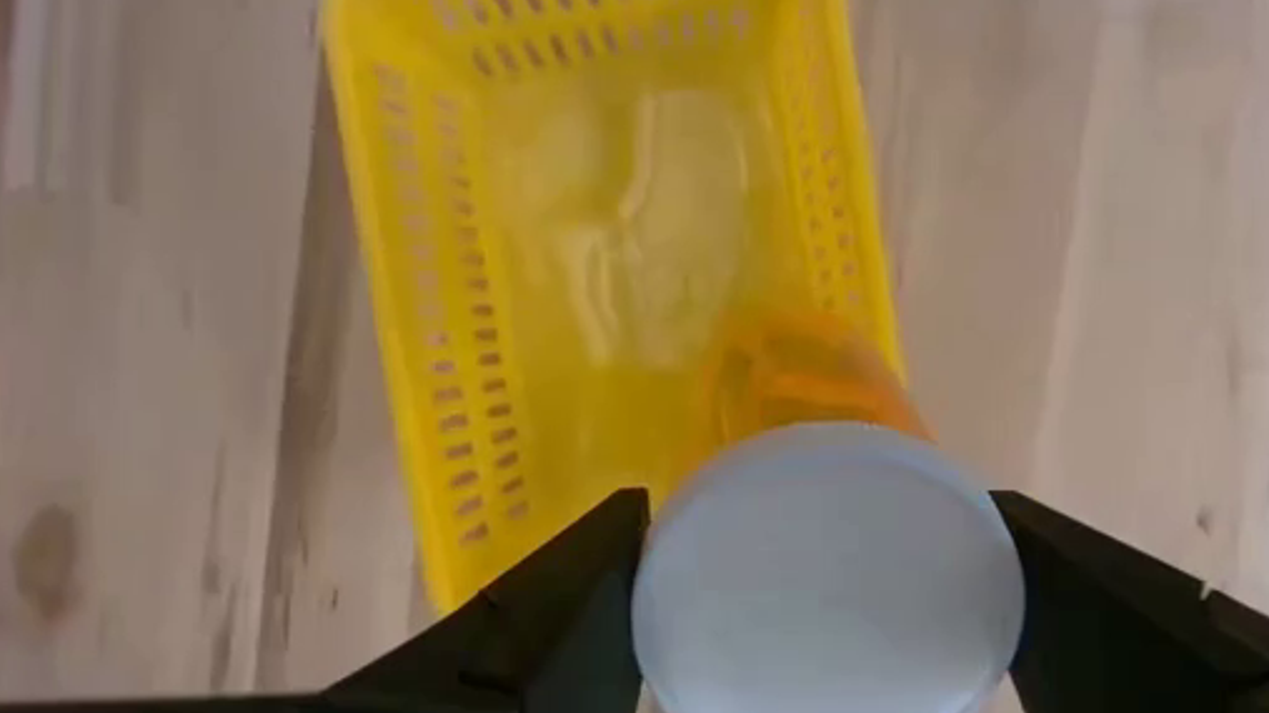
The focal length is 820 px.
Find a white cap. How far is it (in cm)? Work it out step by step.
Pixel: (829, 591)
Endpoints: (634, 597), (1022, 597)
Apparent span = 1022 - 634 = 388 px
Actual span ≈ 3.8 cm
Depth = focal length · actual span / apparent span = 820 · 3.8 / 388 = 8.0 cm
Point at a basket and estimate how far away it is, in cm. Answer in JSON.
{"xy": [596, 93], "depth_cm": 22.4}
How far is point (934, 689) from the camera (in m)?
0.08
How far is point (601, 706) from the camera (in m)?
0.08
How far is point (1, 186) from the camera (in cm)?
23.0
